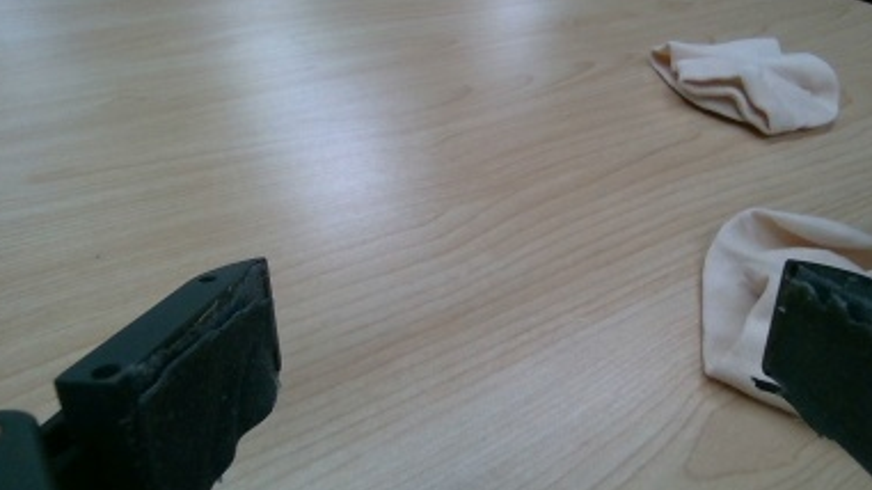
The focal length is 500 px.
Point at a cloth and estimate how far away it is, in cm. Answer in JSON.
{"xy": [767, 88], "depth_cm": 26.8}
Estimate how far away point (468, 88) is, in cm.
28.7
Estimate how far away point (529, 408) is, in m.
0.146
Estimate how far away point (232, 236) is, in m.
0.190
